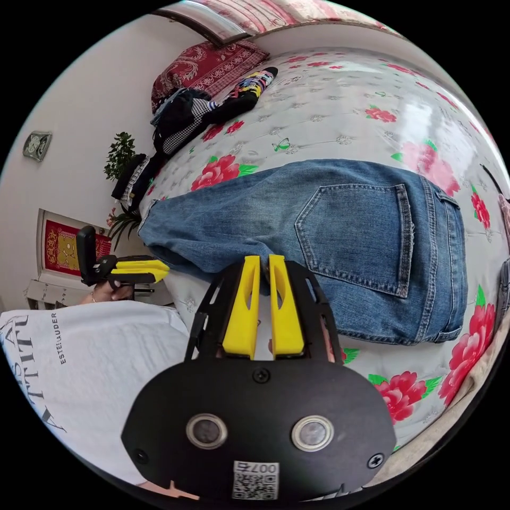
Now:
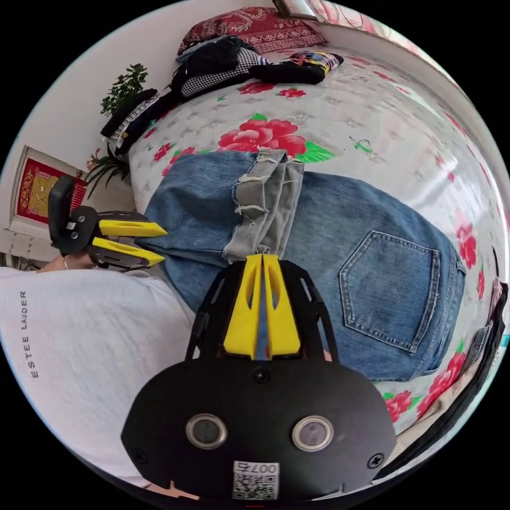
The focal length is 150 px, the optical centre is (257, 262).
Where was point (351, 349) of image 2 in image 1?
hidden
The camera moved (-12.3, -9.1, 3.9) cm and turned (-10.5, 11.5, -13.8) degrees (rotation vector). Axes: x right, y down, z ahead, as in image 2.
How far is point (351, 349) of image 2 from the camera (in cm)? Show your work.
In image 1: hidden, so can't triangulate
Estimated depth ≈ 17.0 cm
